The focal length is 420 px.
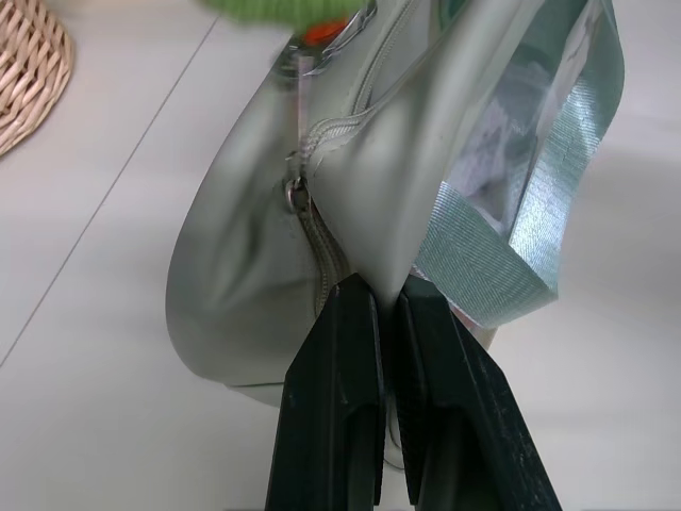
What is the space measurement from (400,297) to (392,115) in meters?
0.04

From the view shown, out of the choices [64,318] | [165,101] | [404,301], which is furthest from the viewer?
[165,101]

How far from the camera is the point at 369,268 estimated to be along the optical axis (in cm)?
8.0

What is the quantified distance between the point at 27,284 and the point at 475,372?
1.003 ft

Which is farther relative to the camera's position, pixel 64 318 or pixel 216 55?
pixel 216 55

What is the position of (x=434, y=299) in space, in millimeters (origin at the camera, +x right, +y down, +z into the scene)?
(17, 7, 74)

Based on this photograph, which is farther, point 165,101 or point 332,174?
point 165,101

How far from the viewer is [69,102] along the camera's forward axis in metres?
0.34

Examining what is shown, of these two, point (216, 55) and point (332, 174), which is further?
point (216, 55)

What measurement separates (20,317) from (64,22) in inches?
11.42

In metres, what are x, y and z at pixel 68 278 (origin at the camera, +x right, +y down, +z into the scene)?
(-0.174, 0.014, 0.268)

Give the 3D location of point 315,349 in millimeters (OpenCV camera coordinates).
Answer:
(-4, 15, 68)

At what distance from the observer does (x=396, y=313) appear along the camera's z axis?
0.254 ft

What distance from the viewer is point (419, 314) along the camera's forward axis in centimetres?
7.1

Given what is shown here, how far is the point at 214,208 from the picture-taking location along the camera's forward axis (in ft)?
0.36

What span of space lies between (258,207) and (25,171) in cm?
30.4

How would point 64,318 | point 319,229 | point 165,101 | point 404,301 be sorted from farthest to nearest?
point 165,101
point 64,318
point 319,229
point 404,301

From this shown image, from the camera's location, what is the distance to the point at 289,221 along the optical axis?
0.347ft

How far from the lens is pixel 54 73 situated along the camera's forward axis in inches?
13.08

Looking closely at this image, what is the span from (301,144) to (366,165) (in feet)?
0.07

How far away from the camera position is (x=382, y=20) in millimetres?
115

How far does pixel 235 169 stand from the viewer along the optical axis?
0.11 metres

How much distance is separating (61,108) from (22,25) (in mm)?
59
